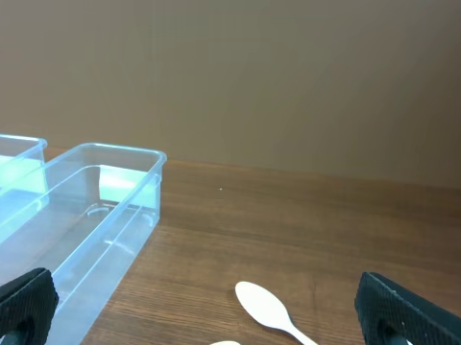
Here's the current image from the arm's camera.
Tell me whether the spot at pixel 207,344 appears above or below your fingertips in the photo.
below
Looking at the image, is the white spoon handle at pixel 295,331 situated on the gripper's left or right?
right
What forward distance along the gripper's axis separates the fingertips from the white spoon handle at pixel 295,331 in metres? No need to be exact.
0.13 m
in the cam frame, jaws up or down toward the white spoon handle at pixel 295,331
down
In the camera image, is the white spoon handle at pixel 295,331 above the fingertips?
no
